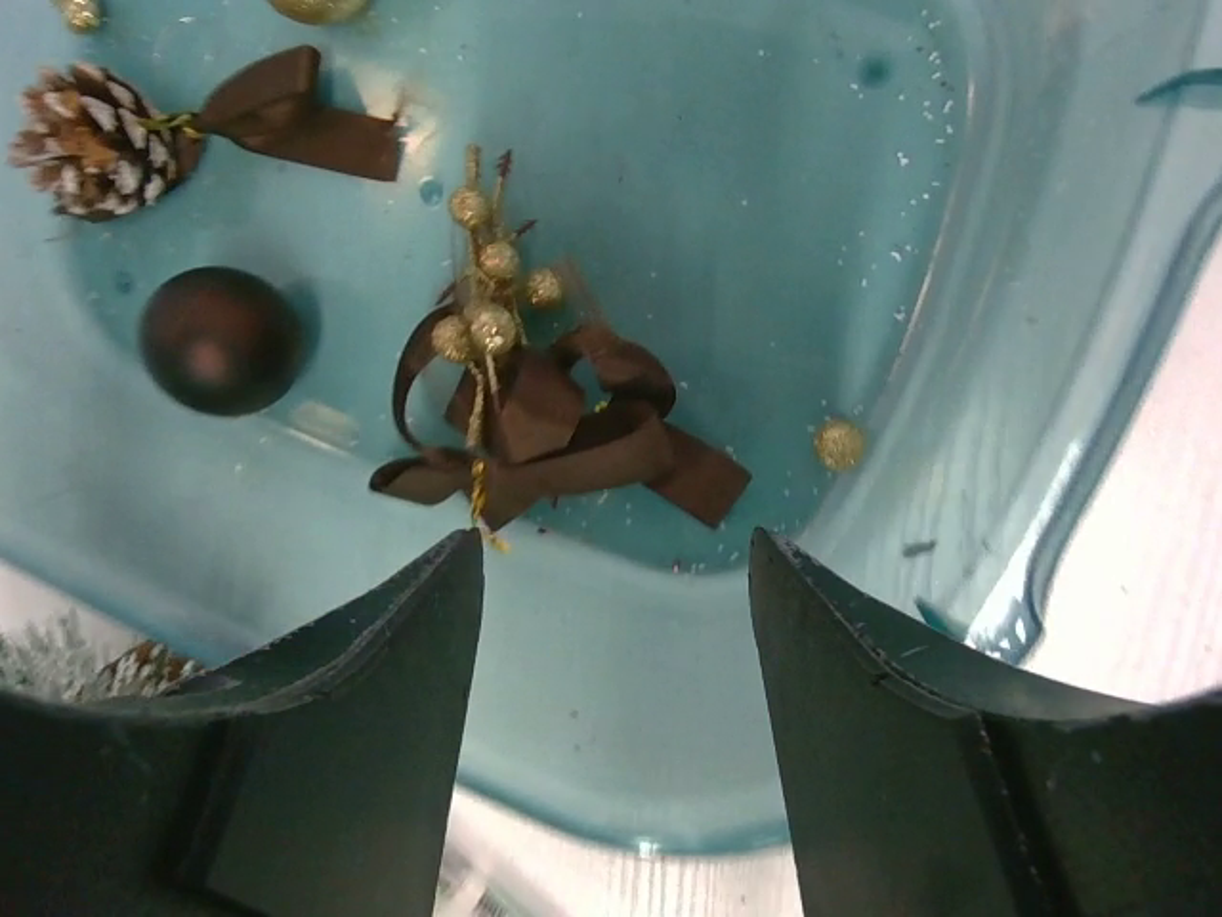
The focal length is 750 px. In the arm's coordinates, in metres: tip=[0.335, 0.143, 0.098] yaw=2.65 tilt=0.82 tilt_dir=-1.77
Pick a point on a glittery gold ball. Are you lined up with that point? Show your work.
Glittery gold ball: pixel (837, 440)
Going straight down, the gripper lands at: (680, 499)
Error right in the image ≈ 0.041 m
Error up in the image ≈ 0.016 m
Image right, in the arm's axes = (cos(yaw), sin(yaw)) = (cos(2.65), sin(2.65)) = (-0.882, 0.472)
Image up, in the arm's axes = (-sin(yaw), cos(yaw)) = (-0.472, -0.882)
Move = error right * image right + error up * image up = 0.041 * (-0.882, 0.472) + 0.016 * (-0.472, -0.882) = (-0.044, 0.005) m
New position = tip + move = (0.335, 0.143) + (-0.044, 0.005) = (0.291, 0.148) m
Distance to move = sqrt((-0.044)^2 + 0.005^2) = 0.044 m
Lined up (within 0.02 m)? 0.044 >= 0.02, so no
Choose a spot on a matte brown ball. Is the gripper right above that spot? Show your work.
Matte brown ball: pixel (222, 339)
Going straight down, the gripper lands at: (680, 499)
Error right in the image ≈ -0.134 m
Error up in the image ≈ 0.046 m
Image right, in the arm's axes = (cos(yaw), sin(yaw)) = (cos(2.65), sin(2.65)) = (-0.882, 0.472)
Image up, in the arm's axes = (-sin(yaw), cos(yaw)) = (-0.472, -0.882)
Move = error right * image right + error up * image up = -0.134 * (-0.882, 0.472) + 0.046 * (-0.472, -0.882) = (0.096, -0.104) m
New position = tip + move = (0.335, 0.143) + (0.096, -0.104) = (0.431, 0.039) m
Distance to move = sqrt(0.096^2 + (-0.104)^2) = 0.142 m
Lined up (within 0.02 m)? 0.142 >= 0.02, so no
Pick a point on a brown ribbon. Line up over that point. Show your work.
Brown ribbon: pixel (270, 109)
Going straight down, the gripper lands at: (680, 499)
Error right in the image ≈ -0.129 m
Error up in the image ≈ 0.117 m
Image right, in the arm's axes = (cos(yaw), sin(yaw)) = (cos(2.65), sin(2.65)) = (-0.882, 0.472)
Image up, in the arm's axes = (-sin(yaw), cos(yaw)) = (-0.472, -0.882)
Move = error right * image right + error up * image up = -0.129 * (-0.882, 0.472) + 0.117 * (-0.472, -0.882) = (0.059, -0.164) m
New position = tip + move = (0.335, 0.143) + (0.059, -0.164) = (0.394, -0.021) m
Distance to move = sqrt(0.059^2 + (-0.164)^2) = 0.174 m
Lined up to begin with (within 0.02 m)? 0.174 >= 0.02, so no
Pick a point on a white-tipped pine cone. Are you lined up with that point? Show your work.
White-tipped pine cone: pixel (86, 148)
Going straight down, the gripper lands at: (680, 499)
Error right in the image ≈ -0.180 m
Error up in the image ≈ 0.105 m
Image right, in the arm's axes = (cos(yaw), sin(yaw)) = (cos(2.65), sin(2.65)) = (-0.882, 0.472)
Image up, in the arm's axes = (-sin(yaw), cos(yaw)) = (-0.472, -0.882)
Move = error right * image right + error up * image up = -0.180 * (-0.882, 0.472) + 0.105 * (-0.472, -0.882) = (0.109, -0.178) m
New position = tip + move = (0.335, 0.143) + (0.109, -0.178) = (0.444, -0.035) m
Distance to move = sqrt(0.109^2 + (-0.178)^2) = 0.209 m
Lined up (within 0.02 m)? 0.209 >= 0.02, so no
